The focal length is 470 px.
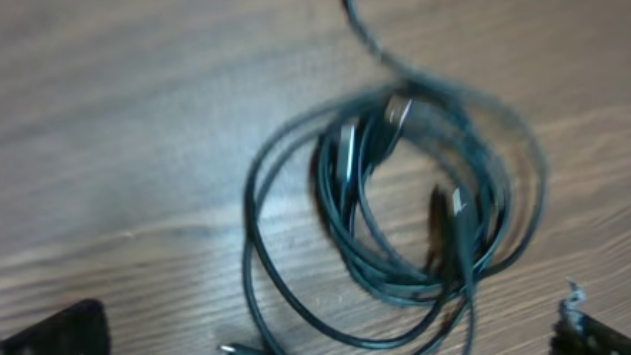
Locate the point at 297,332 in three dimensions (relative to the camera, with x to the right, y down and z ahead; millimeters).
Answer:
(-9, 84, 252)

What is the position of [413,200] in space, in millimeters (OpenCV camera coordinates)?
(59, 14, 279)

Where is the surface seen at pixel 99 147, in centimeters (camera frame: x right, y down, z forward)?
(-11.0, -1.5, 24.0)

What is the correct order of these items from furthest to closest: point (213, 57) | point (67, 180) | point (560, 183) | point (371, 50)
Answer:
point (560, 183)
point (371, 50)
point (213, 57)
point (67, 180)

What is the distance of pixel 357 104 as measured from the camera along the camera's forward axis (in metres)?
0.277

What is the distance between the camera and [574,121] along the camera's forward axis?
31.7 centimetres

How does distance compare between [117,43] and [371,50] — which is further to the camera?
[371,50]

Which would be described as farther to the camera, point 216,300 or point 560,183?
point 560,183

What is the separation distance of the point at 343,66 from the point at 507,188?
132mm

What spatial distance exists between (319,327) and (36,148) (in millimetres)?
169

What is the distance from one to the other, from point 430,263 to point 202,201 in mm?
137

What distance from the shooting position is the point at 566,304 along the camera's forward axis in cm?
29.6

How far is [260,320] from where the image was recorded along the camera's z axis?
0.244 meters

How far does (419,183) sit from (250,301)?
12.0cm

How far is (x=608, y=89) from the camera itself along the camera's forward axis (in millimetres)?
329

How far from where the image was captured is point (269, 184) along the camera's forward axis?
10.15 inches

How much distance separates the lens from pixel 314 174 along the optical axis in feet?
0.871

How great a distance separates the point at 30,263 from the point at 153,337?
6.8 centimetres

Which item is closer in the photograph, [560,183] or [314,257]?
[314,257]

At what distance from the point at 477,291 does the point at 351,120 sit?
0.130 metres

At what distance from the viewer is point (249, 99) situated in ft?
0.862

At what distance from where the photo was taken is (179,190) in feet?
0.810

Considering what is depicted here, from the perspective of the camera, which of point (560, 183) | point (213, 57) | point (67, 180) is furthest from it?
point (560, 183)
